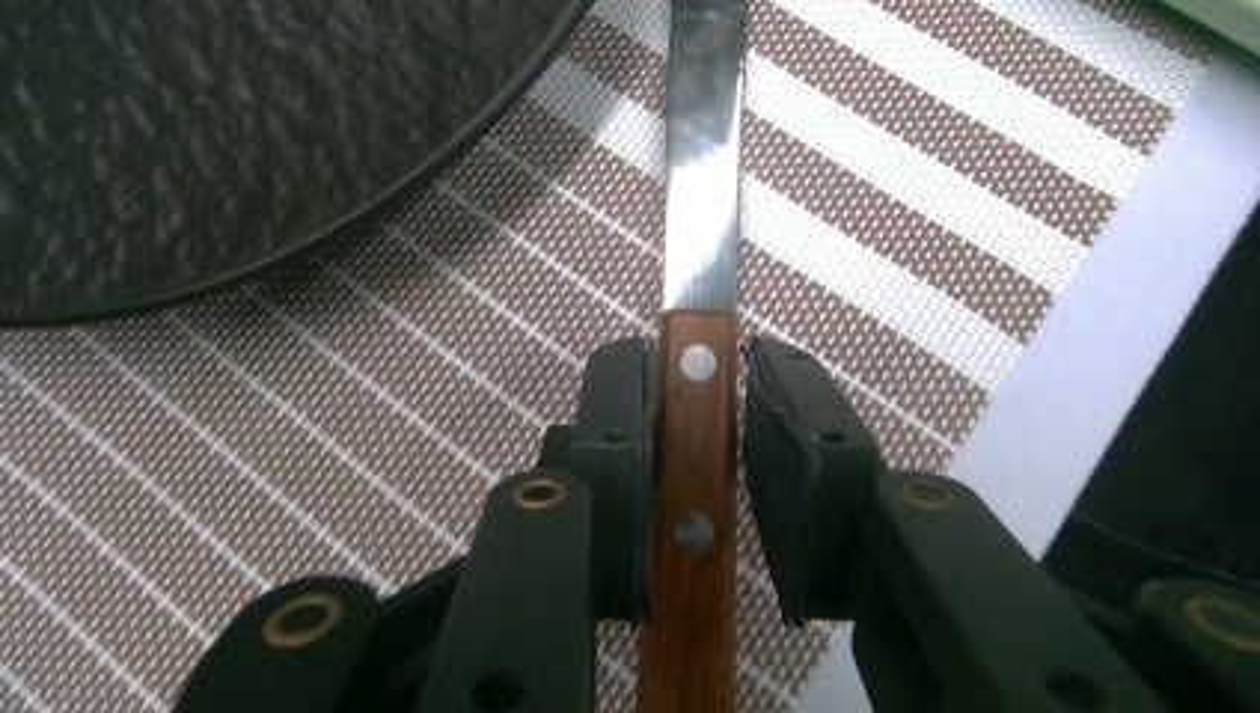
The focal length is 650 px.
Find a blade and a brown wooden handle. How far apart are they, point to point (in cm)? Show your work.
Blade: at (711, 274), depth ~ 10.1 cm
Brown wooden handle: at (687, 631), depth ~ 8.8 cm
Offset across the image ~ 5.1 cm
Depth offset = 10.1 - 8.8 = 1.3 cm
Distance = sqrt(offset across the image**2 + depth offset**2) = sqrt(5.1**2 + 1.3**2) = 5.3 cm
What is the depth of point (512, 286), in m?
0.122
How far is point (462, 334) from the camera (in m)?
0.121
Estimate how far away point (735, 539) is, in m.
0.092
